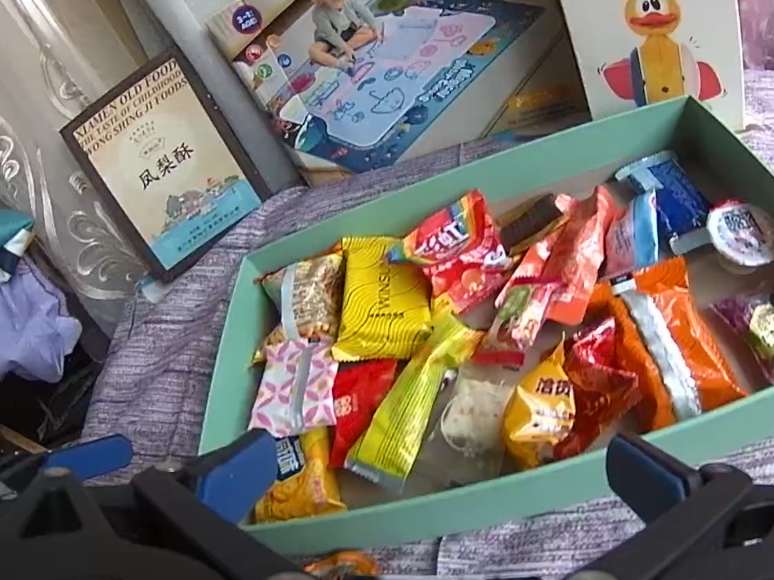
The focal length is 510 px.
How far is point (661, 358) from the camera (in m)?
0.244
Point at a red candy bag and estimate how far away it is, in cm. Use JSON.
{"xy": [456, 247], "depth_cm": 34.6}
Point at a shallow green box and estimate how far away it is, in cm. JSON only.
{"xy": [586, 154], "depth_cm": 35.7}
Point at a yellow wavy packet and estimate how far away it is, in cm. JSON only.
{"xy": [387, 449], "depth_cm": 26.5}
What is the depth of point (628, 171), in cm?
35.7
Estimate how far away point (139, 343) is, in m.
0.465
